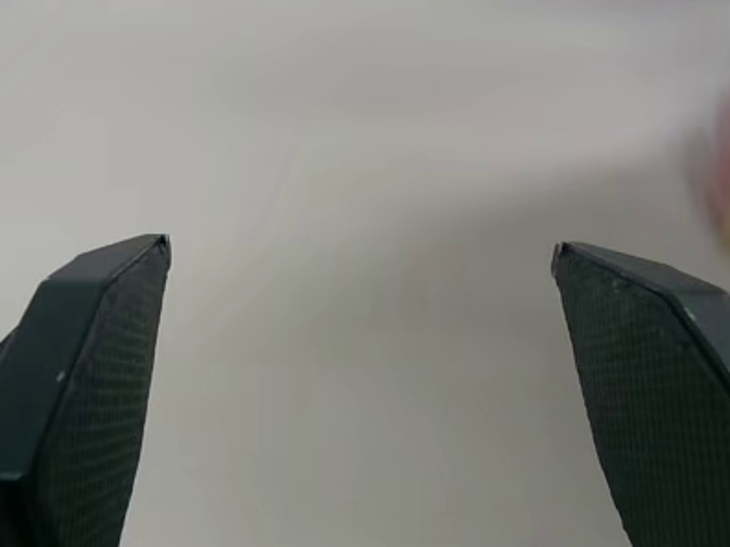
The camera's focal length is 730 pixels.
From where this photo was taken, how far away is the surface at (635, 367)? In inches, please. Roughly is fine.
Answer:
about 3 in
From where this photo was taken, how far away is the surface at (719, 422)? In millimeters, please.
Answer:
about 68 mm
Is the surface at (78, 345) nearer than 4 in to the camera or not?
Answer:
yes
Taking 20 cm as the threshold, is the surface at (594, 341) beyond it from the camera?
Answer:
no
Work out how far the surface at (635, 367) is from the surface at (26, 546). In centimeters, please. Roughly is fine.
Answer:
about 6 cm
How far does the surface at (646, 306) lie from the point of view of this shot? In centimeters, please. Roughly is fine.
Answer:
about 8 cm
